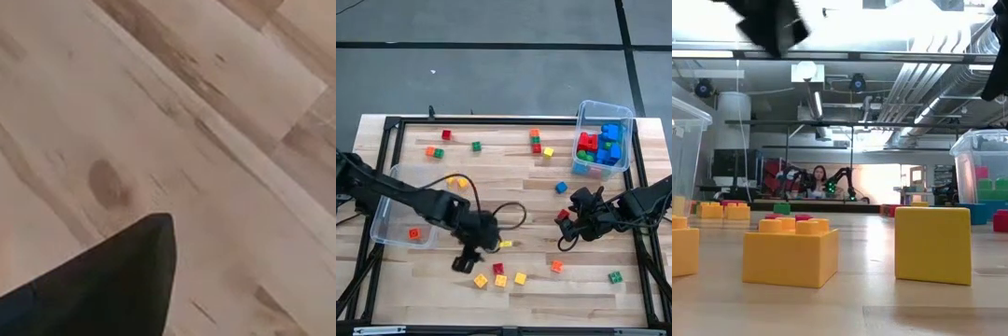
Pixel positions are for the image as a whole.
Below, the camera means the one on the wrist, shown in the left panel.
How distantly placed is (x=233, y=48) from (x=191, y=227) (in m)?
0.092

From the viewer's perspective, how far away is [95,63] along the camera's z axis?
31.9cm

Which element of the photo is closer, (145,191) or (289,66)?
(289,66)

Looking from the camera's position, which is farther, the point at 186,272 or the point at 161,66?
the point at 161,66

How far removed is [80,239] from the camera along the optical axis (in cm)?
29.5

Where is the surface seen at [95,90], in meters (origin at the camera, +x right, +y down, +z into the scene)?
(-0.038, -0.043, 0.314)

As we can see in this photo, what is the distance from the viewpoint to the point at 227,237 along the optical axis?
0.835ft

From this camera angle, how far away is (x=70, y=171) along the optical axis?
12.16 inches

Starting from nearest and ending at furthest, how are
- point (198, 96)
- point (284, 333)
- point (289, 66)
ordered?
point (284, 333)
point (289, 66)
point (198, 96)

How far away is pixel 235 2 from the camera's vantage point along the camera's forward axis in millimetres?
283

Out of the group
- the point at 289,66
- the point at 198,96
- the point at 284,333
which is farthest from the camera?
the point at 198,96

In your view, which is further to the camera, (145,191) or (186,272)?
(145,191)

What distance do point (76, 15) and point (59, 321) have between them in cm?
28.9

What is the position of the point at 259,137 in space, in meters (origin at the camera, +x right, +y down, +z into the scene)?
(0.044, -0.014, 0.258)

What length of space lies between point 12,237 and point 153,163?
0.089 m

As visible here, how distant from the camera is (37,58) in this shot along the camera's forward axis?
34.2 cm

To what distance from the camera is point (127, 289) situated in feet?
0.285

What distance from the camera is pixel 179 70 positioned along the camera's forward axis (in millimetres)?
290

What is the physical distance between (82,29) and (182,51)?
71 millimetres

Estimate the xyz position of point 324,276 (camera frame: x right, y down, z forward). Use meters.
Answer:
(0.067, 0.046, 0.227)

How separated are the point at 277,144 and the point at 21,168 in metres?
0.149

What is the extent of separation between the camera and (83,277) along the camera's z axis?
8.2 cm
